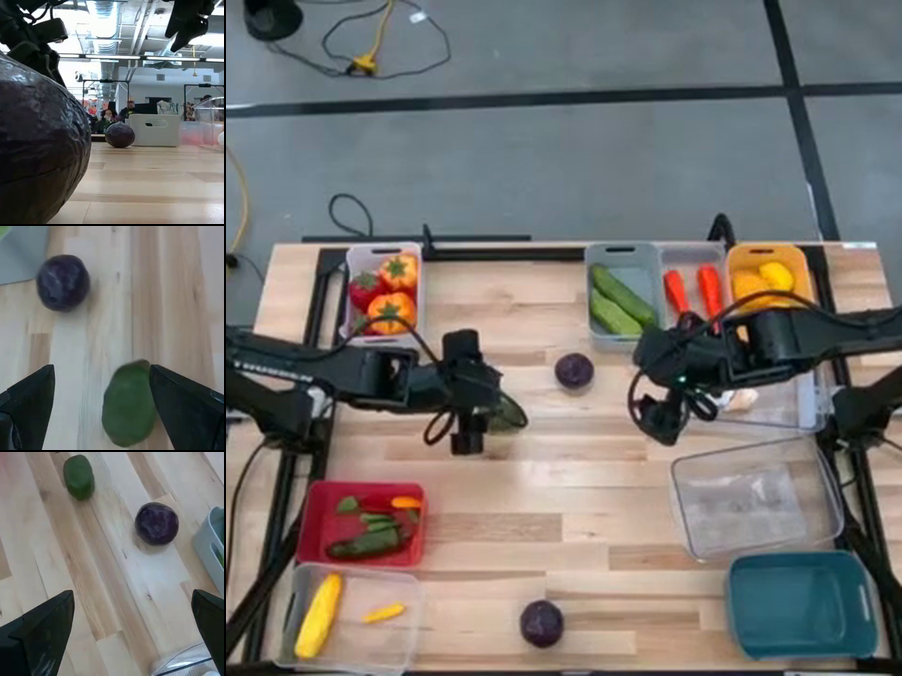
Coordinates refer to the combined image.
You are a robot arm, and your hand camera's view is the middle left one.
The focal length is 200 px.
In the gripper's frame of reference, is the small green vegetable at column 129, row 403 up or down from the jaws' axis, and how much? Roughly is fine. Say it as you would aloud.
Down by five centimetres.

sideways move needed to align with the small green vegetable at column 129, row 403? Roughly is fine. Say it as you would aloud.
Right by three centimetres.

